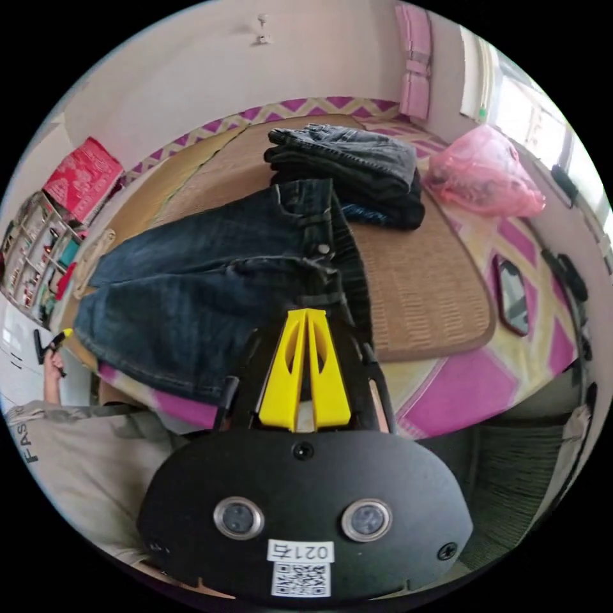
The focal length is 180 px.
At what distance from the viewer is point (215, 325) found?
273 millimetres

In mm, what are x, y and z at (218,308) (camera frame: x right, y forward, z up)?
(-153, 284, 4)

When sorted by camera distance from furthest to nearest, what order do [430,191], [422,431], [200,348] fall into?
[430,191]
[200,348]
[422,431]

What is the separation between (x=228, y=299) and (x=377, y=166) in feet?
1.293

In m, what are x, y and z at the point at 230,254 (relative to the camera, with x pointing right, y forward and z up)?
(-0.156, 0.328, 0.112)

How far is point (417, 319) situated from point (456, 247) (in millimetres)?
222

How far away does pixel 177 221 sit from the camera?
453 millimetres

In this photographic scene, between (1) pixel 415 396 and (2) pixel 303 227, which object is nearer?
(1) pixel 415 396

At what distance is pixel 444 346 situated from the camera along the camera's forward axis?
0.232 m

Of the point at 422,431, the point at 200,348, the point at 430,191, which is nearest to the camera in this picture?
the point at 422,431

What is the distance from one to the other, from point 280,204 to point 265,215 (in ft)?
0.137

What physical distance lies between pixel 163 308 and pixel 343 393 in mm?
360

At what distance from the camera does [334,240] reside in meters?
0.304

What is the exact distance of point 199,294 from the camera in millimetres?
289

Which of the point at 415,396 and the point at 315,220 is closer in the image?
the point at 415,396

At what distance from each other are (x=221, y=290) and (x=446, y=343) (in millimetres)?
377

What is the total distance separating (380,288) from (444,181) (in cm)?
45.4

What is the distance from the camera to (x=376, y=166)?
291 mm

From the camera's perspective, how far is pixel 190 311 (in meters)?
0.284

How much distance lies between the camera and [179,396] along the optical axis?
0.247m

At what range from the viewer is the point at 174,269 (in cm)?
34.5

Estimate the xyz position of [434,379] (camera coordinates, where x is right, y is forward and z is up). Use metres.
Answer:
(0.184, 0.217, -0.100)

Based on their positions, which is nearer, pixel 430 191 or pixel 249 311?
pixel 249 311
